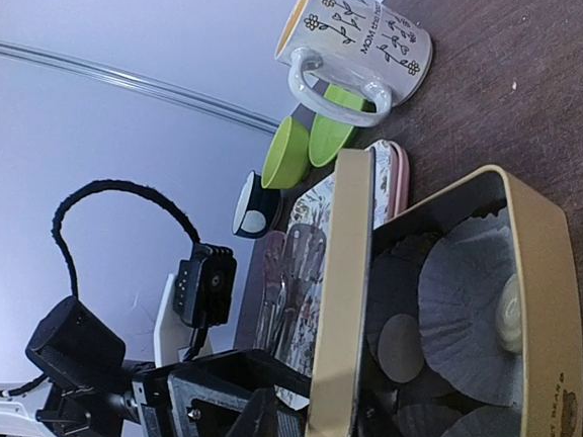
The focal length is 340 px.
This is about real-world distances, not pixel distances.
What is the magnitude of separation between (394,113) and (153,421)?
31.1 cm

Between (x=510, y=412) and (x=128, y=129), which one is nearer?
(x=510, y=412)

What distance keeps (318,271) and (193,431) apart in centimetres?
20.8

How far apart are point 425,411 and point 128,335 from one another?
2.078 feet

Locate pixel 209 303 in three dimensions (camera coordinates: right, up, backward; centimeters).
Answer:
(-5.4, -5.6, -21.6)

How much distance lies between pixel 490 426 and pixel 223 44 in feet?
2.263

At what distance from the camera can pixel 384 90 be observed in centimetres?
26.2

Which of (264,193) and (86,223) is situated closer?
(264,193)

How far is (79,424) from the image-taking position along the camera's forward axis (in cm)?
21.8

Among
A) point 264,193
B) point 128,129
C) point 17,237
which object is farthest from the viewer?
point 128,129

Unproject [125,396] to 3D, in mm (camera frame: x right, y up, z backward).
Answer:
(-127, -133, -216)

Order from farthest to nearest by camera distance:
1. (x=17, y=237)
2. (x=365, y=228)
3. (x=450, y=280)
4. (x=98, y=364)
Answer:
(x=17, y=237) → (x=98, y=364) → (x=450, y=280) → (x=365, y=228)

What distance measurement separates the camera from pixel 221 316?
8.92 inches

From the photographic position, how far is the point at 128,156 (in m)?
0.707

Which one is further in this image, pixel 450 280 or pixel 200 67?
pixel 200 67

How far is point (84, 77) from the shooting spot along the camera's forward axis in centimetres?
70.5

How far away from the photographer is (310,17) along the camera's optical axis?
22.5cm

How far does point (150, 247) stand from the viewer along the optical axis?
681mm

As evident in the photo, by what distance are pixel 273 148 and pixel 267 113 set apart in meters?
0.296

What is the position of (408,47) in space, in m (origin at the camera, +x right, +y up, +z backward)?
(0.094, 0.140, -0.245)

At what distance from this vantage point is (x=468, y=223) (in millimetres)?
159

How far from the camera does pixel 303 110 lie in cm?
65.2

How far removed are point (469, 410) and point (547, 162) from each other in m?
0.127
